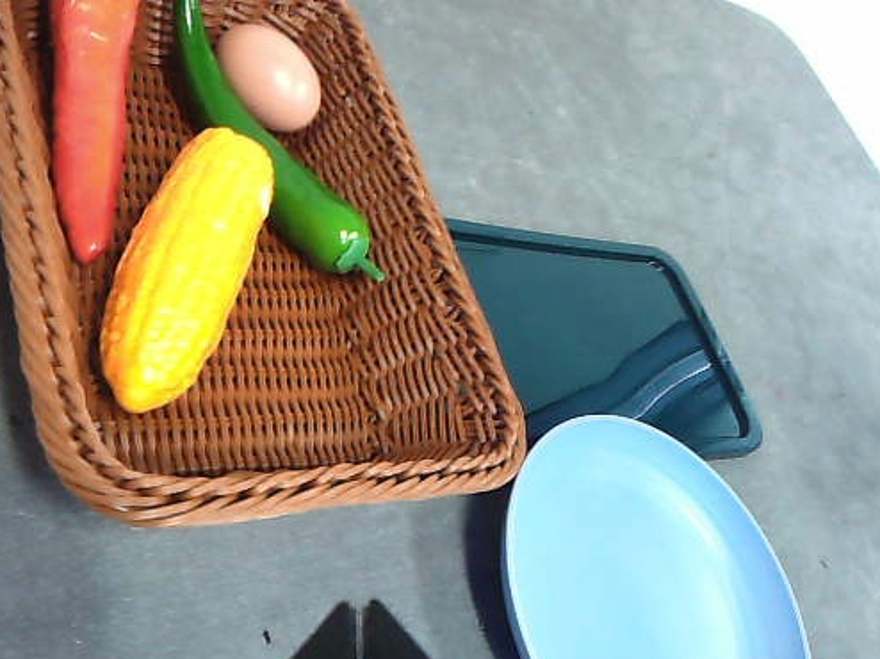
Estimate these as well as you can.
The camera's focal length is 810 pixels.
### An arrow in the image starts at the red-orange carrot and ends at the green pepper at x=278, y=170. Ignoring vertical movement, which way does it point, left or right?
right

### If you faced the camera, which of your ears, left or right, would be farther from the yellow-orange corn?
left

